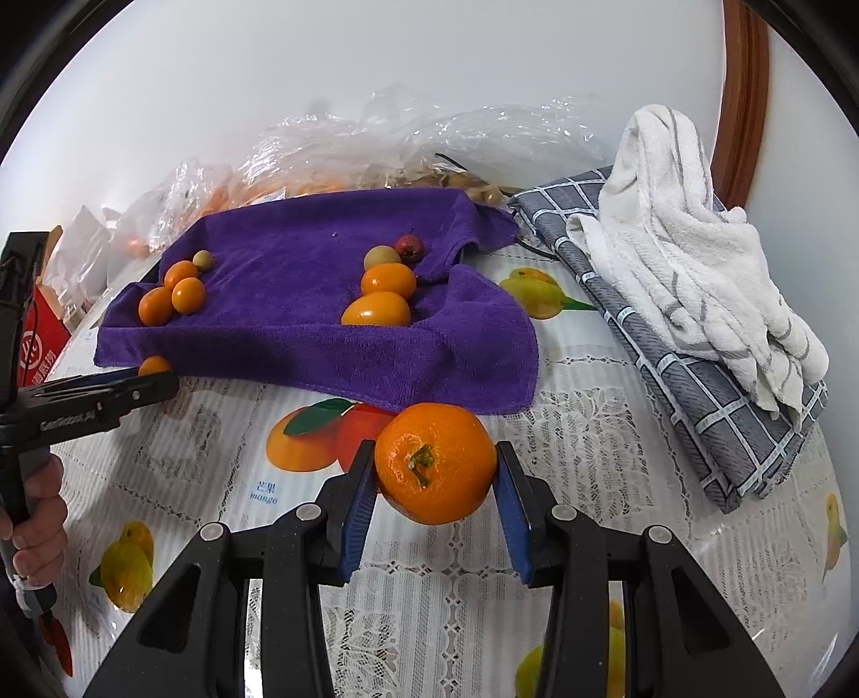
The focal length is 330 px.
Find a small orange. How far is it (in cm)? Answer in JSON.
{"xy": [436, 461], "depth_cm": 9.7}
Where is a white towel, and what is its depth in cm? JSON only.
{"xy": [690, 267], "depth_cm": 15.8}
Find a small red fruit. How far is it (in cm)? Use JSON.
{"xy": [409, 248], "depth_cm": 24.7}
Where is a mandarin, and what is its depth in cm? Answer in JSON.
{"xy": [153, 308], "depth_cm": 21.2}
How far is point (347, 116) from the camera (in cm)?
30.7
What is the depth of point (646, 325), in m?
0.174
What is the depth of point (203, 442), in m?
0.162
